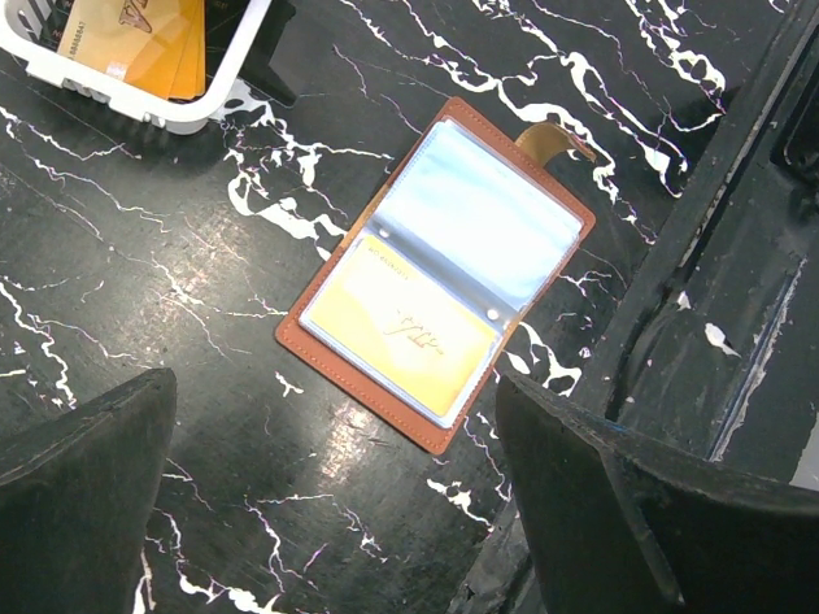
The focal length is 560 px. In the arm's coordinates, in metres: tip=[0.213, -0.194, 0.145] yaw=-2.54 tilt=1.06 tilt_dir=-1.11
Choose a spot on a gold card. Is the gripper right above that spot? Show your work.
Gold card: pixel (410, 336)
Where the gripper would land: (271, 395)
Error right in the image ≈ 0.068 m
Error up in the image ≈ 0.030 m
Image right, in the arm's axes = (cos(yaw), sin(yaw)) = (cos(-2.54), sin(-2.54)) = (-0.824, -0.566)
Image up, in the arm's axes = (-sin(yaw), cos(yaw)) = (0.566, -0.824)
Move = error right * image right + error up * image up = 0.068 * (-0.824, -0.566) + 0.030 * (0.566, -0.824) = (-0.039, -0.063) m
New position = tip + move = (0.213, -0.194) + (-0.039, -0.063) = (0.174, -0.257) m
Distance to move = sqrt((-0.039)^2 + (-0.063)^2) = 0.074 m
Lined up (within 0.02 m)? 0.074 >= 0.02, so no
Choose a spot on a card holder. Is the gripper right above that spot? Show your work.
Card holder: pixel (467, 233)
Where the gripper would land: (271, 395)
Error right in the image ≈ 0.096 m
Error up in the image ≈ 0.083 m
Image right, in the arm's axes = (cos(yaw), sin(yaw)) = (cos(-2.54), sin(-2.54)) = (-0.824, -0.566)
Image up, in the arm's axes = (-sin(yaw), cos(yaw)) = (0.566, -0.824)
Move = error right * image right + error up * image up = 0.096 * (-0.824, -0.566) + 0.083 * (0.566, -0.824) = (-0.032, -0.123) m
New position = tip + move = (0.213, -0.194) + (-0.032, -0.123) = (0.181, -0.317) m
Distance to move = sqrt((-0.032)^2 + (-0.123)^2) = 0.127 m
Lined up (within 0.02 m)? 0.127 >= 0.02, so no
